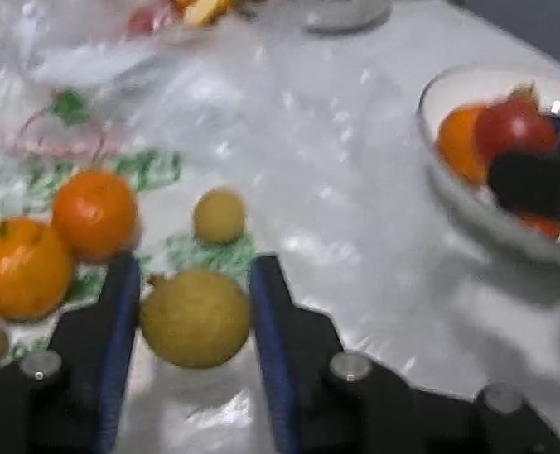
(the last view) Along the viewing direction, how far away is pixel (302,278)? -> The camera is 22.2 cm from pixel (302,278).
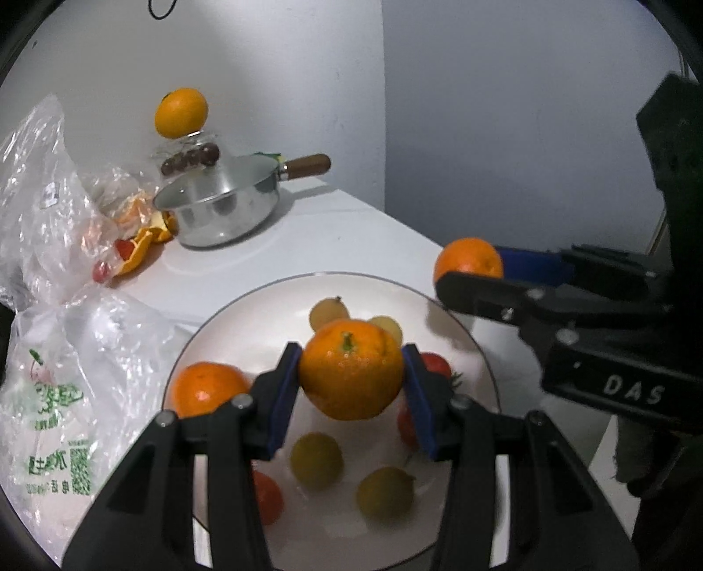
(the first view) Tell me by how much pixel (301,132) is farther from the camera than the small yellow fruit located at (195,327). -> Depth difference is 15.3 cm.
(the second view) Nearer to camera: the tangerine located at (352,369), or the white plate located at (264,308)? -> The nearer one is the tangerine.
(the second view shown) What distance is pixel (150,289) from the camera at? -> Pixel (150,289) sits about 22.9 cm away.
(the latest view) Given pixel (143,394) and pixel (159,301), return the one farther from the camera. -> Pixel (159,301) sits farther back.
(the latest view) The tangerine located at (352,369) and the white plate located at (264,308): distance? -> approx 10.2 cm
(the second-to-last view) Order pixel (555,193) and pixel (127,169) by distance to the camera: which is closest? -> The closer one is pixel (555,193).
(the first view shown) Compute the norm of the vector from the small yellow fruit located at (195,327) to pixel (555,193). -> Looks like 9.5 cm.
